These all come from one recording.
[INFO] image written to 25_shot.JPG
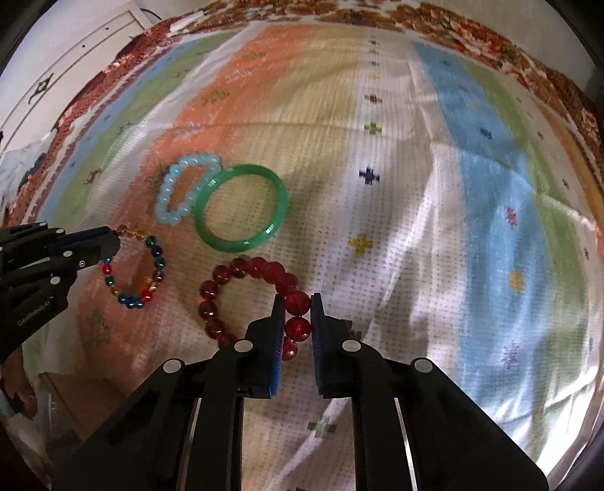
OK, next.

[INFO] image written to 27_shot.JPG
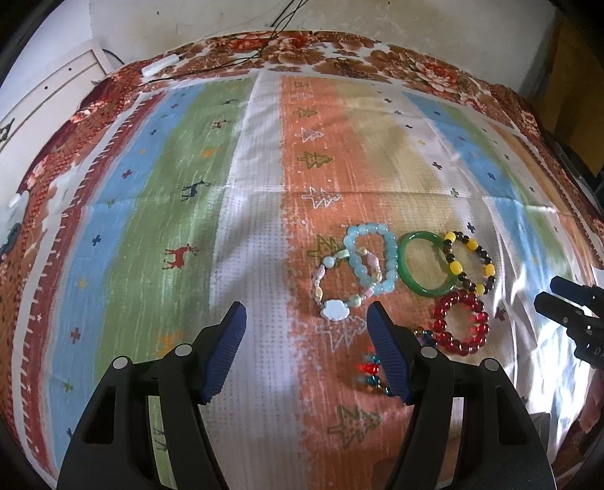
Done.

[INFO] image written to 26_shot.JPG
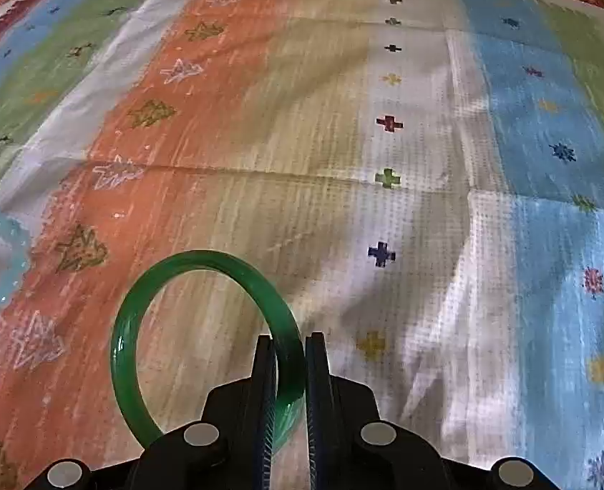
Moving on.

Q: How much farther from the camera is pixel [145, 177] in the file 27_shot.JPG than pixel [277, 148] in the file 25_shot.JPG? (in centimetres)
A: 6.2 centimetres
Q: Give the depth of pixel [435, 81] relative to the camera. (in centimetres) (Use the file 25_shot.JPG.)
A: 22.4 centimetres
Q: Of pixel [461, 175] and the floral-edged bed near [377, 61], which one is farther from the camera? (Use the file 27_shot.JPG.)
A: the floral-edged bed near [377, 61]
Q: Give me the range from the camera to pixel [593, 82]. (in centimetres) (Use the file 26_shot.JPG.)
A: 35.9 centimetres
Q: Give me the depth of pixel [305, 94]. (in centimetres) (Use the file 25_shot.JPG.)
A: 21.1 centimetres
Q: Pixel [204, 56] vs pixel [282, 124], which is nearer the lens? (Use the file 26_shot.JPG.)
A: pixel [282, 124]
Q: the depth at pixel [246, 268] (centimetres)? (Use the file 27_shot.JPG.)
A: 19.2 centimetres
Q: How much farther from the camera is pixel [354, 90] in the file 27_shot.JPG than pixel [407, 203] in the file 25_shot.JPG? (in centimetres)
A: 26.7 centimetres
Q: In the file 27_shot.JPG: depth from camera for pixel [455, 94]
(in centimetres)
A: 54.7 centimetres
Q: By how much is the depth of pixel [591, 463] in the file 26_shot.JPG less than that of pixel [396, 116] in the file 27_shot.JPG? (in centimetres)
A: 19.7 centimetres
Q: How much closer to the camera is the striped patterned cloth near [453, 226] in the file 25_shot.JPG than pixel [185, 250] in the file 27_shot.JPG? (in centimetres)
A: 5.1 centimetres
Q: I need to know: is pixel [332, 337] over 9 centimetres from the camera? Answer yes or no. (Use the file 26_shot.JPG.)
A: yes
